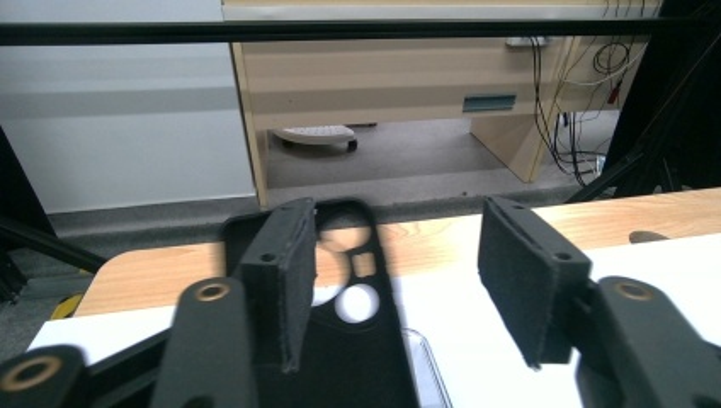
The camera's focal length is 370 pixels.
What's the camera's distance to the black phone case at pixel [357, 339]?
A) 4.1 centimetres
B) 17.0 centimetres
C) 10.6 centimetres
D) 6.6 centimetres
B
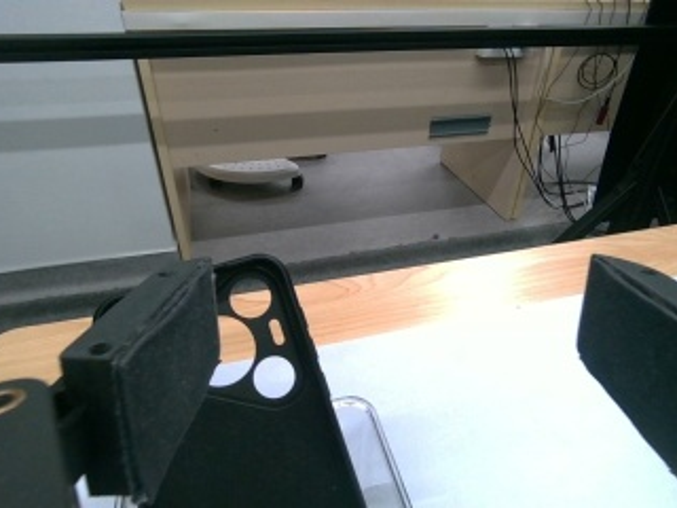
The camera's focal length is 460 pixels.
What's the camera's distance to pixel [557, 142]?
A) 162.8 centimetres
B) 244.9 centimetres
A
